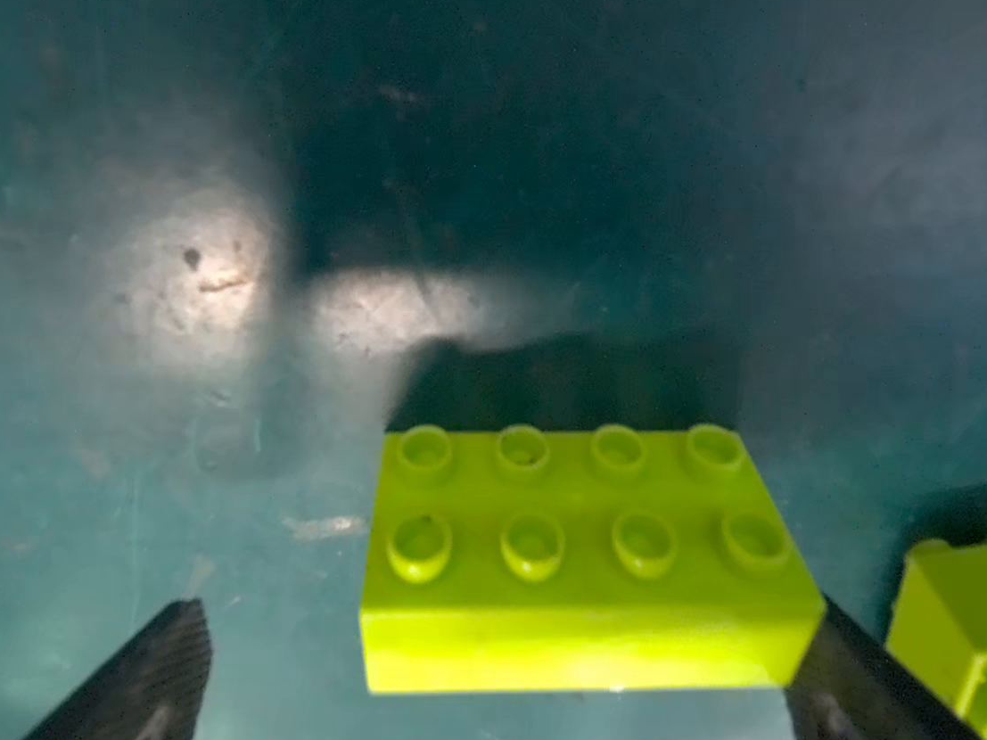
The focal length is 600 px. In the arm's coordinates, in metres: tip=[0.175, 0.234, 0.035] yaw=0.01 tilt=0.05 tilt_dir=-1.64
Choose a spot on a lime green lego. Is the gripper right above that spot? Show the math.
Lime green lego: at (577, 561)
Going straight down, the gripper lands at: (464, 631)
Gap right in the picture: about 0.016 m
Gap up in the picture: about 0.017 m
Picture right, in the arm's axes = (cos(yaw), sin(yaw)) = (cos(0.01), sin(0.01)) = (1.000, 0.010)
Picture up, in the arm's axes = (-sin(yaw), cos(yaw)) = (-0.010, 1.000)
Move = gap right * picture right + gap up * picture up = 0.016 * (1.000, 0.010) + 0.017 * (-0.010, 1.000) = (0.016, 0.017) m
Target = tip + move = (0.175, 0.234) + (0.016, 0.017) = (0.191, 0.251) m
Length of the move = sqrt(0.016^2 + 0.017^2) = 0.023 m
Lined up (within 0.02 m)? 0.023 >= 0.02, so no
